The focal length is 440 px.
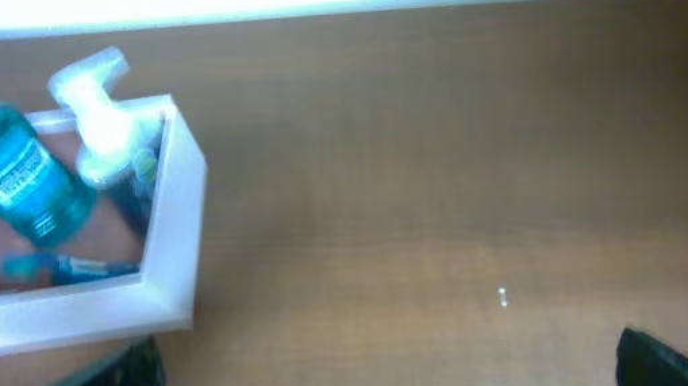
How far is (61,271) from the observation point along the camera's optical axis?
1.413ft

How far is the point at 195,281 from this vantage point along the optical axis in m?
0.42

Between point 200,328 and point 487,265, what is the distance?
263 millimetres

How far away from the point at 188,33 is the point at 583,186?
0.57 meters

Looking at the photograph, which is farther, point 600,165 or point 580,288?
point 600,165

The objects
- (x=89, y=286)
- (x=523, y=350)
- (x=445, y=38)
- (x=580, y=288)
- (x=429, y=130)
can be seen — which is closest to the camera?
(x=89, y=286)

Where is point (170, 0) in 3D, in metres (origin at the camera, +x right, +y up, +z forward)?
(-0.256, 0.287, 0.672)

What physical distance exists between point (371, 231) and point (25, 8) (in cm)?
63.6

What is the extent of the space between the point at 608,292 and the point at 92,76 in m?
0.46

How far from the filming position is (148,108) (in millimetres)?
437

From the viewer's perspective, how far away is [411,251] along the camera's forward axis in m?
0.41

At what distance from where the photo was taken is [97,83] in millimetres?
346

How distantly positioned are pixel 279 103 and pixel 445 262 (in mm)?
290

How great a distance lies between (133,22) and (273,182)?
1.351 feet

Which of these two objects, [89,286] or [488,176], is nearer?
[89,286]

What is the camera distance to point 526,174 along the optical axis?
45.0 cm

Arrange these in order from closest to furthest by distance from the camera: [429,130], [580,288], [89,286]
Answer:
1. [89,286]
2. [580,288]
3. [429,130]

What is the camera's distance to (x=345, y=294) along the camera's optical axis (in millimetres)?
395

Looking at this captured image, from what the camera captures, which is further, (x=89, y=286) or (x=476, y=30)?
(x=476, y=30)

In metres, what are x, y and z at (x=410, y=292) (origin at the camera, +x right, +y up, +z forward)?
(0.060, -0.089, 0.390)

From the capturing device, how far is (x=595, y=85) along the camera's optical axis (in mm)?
519

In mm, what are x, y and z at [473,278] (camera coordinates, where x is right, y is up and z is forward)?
(118, -78, 390)

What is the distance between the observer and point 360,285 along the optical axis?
398 mm
